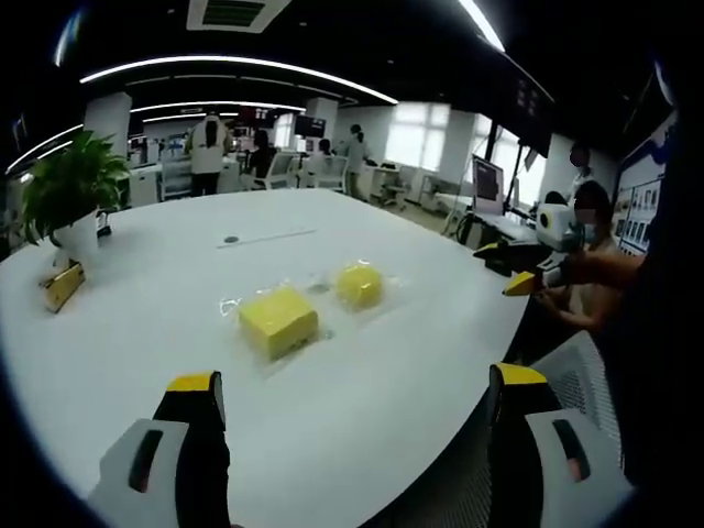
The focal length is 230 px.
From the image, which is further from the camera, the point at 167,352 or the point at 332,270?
the point at 332,270

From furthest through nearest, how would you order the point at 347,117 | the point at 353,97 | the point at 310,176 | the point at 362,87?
the point at 347,117 > the point at 353,97 > the point at 362,87 > the point at 310,176

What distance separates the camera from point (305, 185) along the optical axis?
3.40 meters

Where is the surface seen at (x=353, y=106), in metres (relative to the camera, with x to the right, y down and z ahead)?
(-0.087, -4.583, 5.632)

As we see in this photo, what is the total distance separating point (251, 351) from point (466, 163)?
16.755 feet

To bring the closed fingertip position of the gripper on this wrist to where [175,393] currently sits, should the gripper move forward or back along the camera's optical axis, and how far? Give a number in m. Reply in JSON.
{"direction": "back", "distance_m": 0.065}

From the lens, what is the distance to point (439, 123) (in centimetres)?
433.0

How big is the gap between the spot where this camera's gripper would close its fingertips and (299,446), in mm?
141

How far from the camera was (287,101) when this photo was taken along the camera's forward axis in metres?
5.45

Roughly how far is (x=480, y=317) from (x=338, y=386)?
0.31 m

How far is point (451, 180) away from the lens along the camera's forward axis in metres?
4.49

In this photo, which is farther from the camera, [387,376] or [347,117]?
[347,117]

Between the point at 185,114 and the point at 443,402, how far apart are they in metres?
7.33

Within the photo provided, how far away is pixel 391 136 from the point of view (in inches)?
203.63

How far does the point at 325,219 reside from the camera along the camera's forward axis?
0.78 metres

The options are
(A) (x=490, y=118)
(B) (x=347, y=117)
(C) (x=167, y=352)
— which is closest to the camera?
(C) (x=167, y=352)

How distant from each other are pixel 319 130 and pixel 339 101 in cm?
345.9

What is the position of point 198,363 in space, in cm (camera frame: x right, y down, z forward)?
(-19.5, 12.2, 21.9)

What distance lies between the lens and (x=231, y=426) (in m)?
0.17

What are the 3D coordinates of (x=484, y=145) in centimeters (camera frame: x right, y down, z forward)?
(263.1, -244.3, 381.9)

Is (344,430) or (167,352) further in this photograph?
(167,352)

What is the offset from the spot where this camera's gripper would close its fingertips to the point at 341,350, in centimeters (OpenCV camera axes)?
(-1.8, 6.4, 17.2)

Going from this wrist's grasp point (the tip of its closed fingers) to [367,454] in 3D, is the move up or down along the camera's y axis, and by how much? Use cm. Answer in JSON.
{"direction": "down", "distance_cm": 13.5}

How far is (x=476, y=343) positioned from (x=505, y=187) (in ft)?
15.21

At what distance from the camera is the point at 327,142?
10.289ft

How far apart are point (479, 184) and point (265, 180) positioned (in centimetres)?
240.9

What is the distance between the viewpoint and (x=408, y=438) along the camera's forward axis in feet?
0.62
